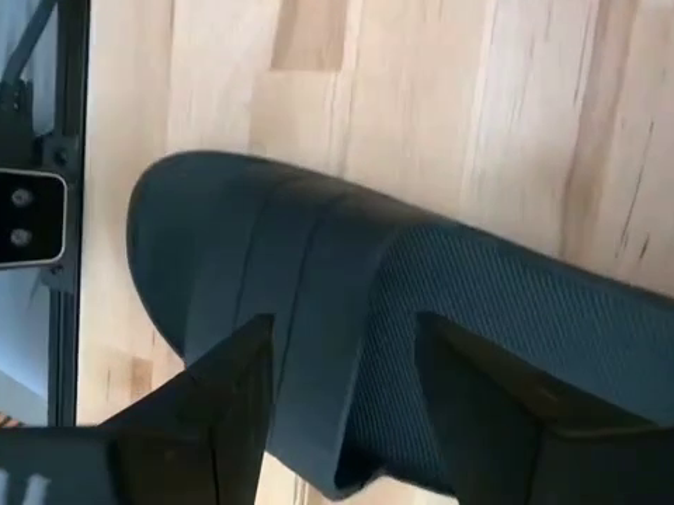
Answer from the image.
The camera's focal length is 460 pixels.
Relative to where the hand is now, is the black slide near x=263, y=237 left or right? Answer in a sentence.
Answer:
Relative to the end effector, the black slide near x=263, y=237 falls on the left.
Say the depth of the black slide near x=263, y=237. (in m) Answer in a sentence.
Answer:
From the look of it, the black slide near x=263, y=237 is 0.149m from the camera.
